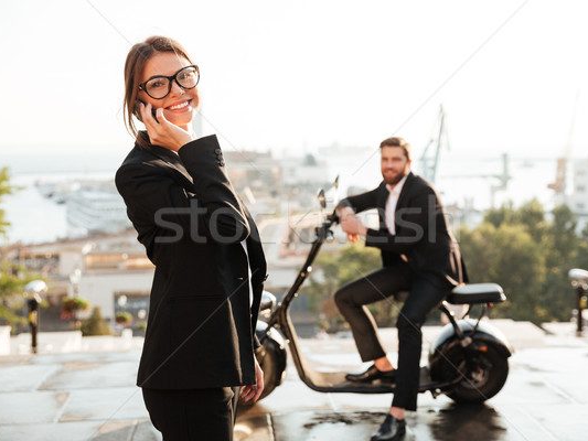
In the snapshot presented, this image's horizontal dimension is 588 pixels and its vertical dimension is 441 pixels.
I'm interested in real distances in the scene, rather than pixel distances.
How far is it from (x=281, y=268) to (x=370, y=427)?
5823 cm

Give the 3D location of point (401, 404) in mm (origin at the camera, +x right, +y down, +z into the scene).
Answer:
(493, 847, 3185)

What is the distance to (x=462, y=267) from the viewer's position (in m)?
3.41

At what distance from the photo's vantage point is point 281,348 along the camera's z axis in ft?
11.4

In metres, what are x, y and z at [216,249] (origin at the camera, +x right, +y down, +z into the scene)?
(-0.17, 0.06, 1.51)

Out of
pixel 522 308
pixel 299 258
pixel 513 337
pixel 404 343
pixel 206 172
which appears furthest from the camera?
pixel 299 258

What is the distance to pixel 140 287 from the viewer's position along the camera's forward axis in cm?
6261

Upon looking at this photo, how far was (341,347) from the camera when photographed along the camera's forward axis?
5.07 metres

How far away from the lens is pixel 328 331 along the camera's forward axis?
41032 millimetres

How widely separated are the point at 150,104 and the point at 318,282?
137ft

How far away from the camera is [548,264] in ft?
149

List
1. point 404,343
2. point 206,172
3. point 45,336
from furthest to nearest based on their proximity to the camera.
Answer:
point 45,336 > point 404,343 > point 206,172

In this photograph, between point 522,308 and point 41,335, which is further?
point 522,308

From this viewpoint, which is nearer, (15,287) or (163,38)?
(163,38)

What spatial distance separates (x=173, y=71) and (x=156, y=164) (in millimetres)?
228

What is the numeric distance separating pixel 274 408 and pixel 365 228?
111cm

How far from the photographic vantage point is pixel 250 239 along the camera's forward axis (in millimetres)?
1604

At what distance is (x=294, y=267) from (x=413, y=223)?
55824 millimetres

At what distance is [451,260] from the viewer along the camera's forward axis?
10.8 feet

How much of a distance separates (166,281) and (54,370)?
3.25 metres

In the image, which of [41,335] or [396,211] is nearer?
[396,211]

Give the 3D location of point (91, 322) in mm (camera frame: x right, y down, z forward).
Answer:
(-7741, 3893, 26568)

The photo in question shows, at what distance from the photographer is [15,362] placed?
15.2 feet
